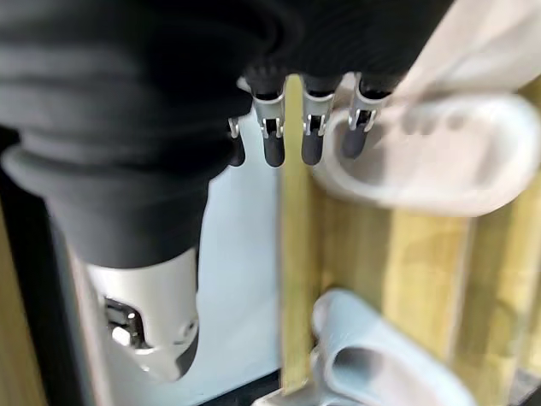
range to the spot at 438,17 (cm) ... 6.7
the spot at 438,17 / the spot at 419,231 distance (cm) ... 23.9
depth separation the spot at 213,174 to the spot at 439,384 (cm) ... 18.3
depth at the spot at 499,308 (cm) ... 34.3
range to the spot at 298,288 (cm) ... 41.6
straight-line distance the spot at 213,174 to the spot at 467,187 (cm) ... 22.1
